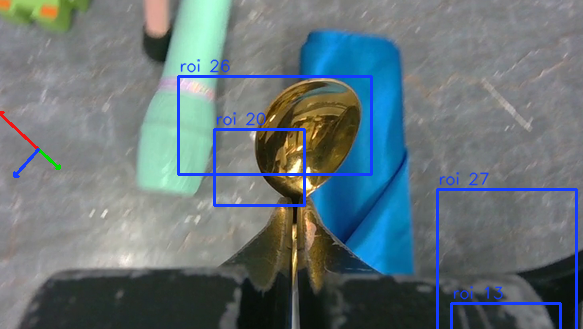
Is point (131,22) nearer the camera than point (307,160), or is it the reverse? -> point (307,160)
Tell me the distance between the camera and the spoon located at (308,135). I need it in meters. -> 0.131m
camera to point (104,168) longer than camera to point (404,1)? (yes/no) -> no
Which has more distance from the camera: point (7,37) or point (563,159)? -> point (563,159)
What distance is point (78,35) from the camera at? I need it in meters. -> 0.236m
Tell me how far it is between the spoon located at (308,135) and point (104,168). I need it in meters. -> 0.169m
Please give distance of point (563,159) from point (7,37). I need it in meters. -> 0.462m
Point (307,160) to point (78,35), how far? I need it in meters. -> 0.202m
